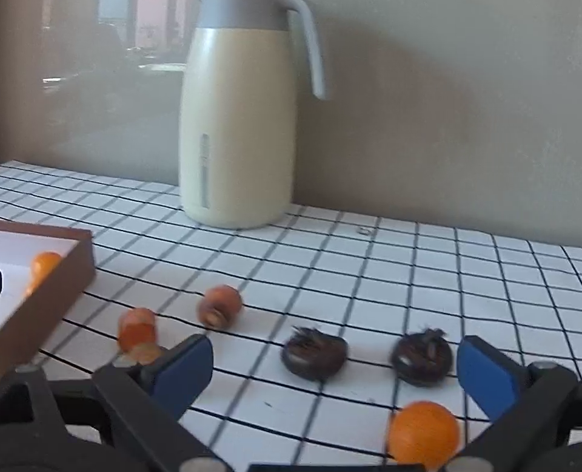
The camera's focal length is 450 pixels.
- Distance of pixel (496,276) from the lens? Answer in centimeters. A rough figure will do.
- About 42 cm.
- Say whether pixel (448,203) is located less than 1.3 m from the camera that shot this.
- Yes.
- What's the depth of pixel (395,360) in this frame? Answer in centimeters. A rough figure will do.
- About 28 cm.
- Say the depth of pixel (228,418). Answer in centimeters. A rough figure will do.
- About 25 cm.
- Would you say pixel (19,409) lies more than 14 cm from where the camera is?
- No.
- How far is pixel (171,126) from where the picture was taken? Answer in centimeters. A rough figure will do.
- About 62 cm.
